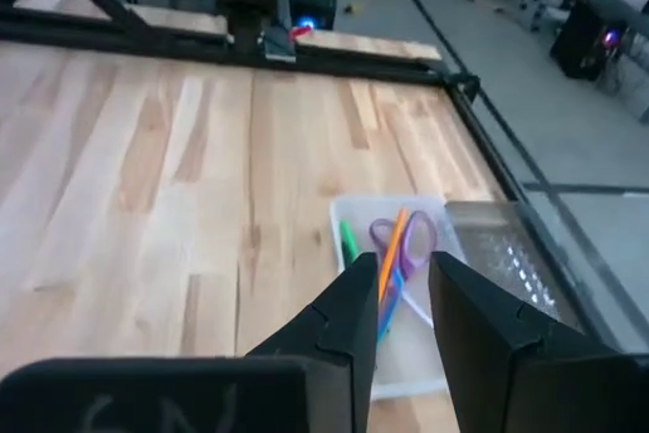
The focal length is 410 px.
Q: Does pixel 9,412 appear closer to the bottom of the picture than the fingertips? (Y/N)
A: Y.
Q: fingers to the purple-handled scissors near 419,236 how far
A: Looks like 36.4 cm.
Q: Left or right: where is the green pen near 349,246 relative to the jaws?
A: My answer: left.
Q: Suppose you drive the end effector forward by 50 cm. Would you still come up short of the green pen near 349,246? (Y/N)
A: N
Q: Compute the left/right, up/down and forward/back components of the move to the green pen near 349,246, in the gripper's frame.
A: The hand-frame displacement from the fingertips to the green pen near 349,246 is 3.7 cm left, 13.5 cm down and 29.5 cm forward.
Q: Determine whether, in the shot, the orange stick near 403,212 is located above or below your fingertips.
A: The orange stick near 403,212 appears above the fingertips in the shot.
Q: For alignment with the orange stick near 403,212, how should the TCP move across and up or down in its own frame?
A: The gripper should go 2.3 cm right and 11.5 cm down.
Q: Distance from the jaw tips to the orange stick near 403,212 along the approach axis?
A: The orange stick near 403,212: 34.0 cm.
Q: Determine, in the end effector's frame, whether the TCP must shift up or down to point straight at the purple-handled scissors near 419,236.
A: Move down.
